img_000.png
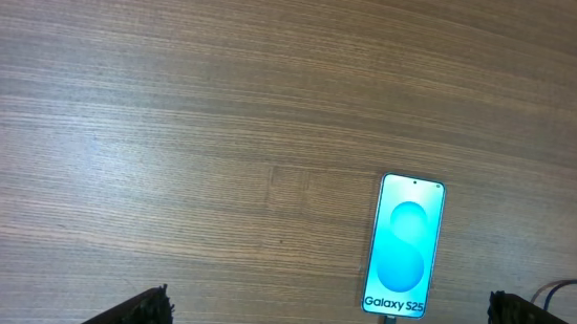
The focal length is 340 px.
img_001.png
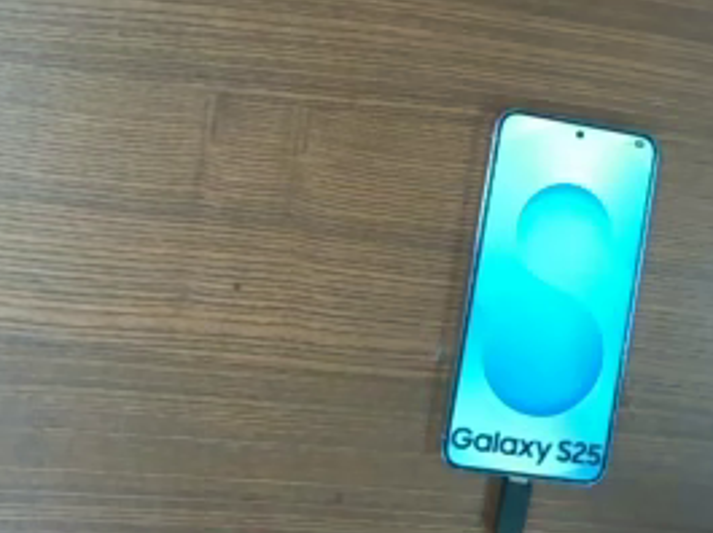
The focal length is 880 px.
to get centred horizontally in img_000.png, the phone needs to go left.
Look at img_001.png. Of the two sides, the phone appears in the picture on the right.
